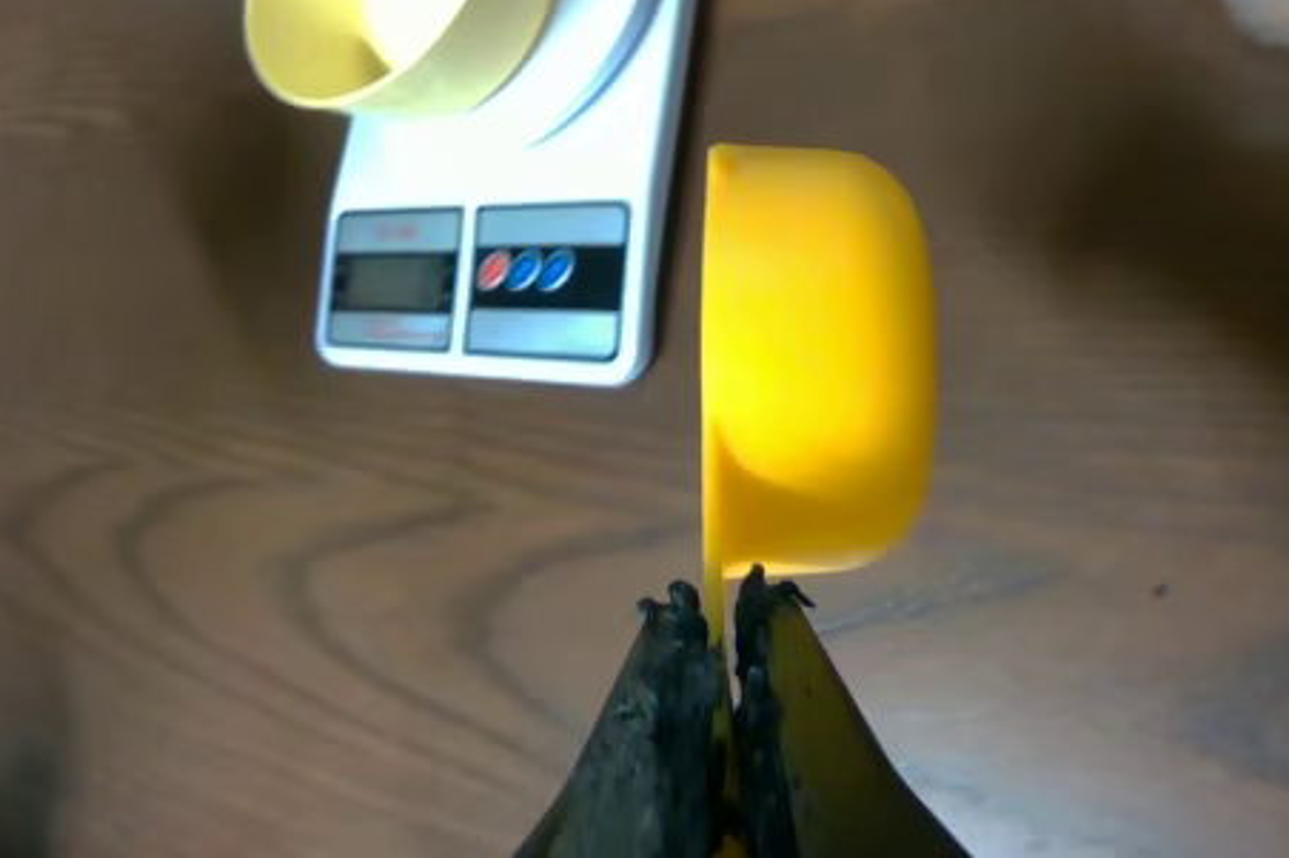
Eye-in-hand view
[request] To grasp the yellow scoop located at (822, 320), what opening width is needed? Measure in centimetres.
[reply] 2.7 centimetres
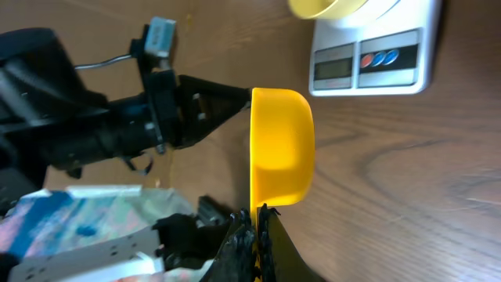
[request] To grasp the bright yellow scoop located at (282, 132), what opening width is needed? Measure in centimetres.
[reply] 2.7 centimetres
